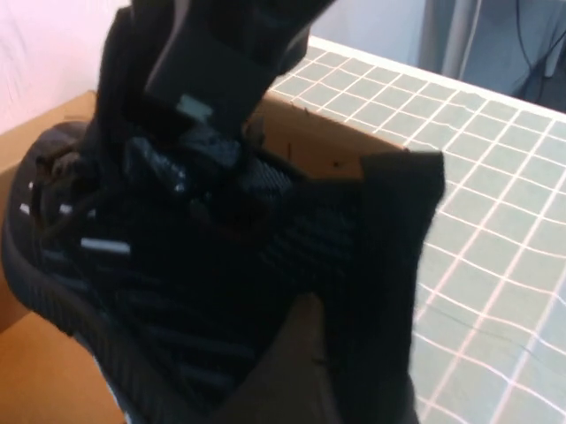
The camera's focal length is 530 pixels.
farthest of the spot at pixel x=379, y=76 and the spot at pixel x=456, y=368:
spot at pixel x=379, y=76
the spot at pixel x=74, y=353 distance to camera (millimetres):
397
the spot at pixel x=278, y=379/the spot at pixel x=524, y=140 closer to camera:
spot at pixel x=278, y=379
